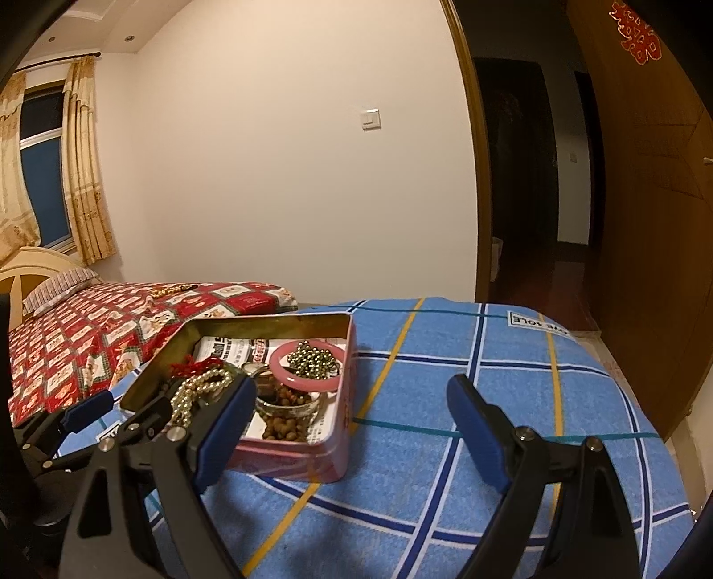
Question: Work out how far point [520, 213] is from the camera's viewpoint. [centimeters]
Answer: 221 cm

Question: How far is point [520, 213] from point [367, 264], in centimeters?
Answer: 195 cm

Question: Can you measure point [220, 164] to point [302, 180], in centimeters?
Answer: 59 cm

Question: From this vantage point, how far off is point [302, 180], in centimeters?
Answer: 126 cm

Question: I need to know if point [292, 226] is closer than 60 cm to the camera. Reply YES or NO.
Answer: NO

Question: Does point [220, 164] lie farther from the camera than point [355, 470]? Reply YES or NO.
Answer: YES

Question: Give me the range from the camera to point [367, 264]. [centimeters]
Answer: 135 cm

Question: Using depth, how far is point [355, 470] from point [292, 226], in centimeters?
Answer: 137 cm

